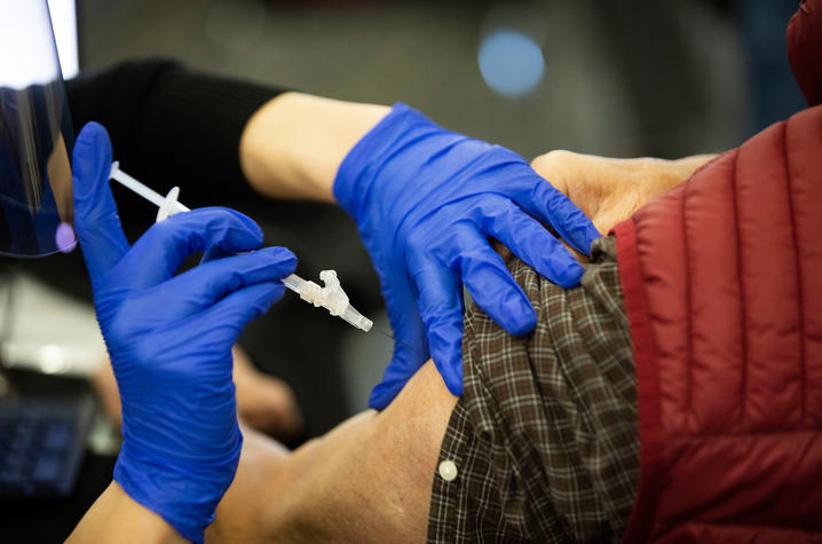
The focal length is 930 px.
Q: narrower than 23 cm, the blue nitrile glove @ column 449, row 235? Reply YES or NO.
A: YES.
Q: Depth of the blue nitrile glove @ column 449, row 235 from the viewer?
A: 46.0 cm or so.
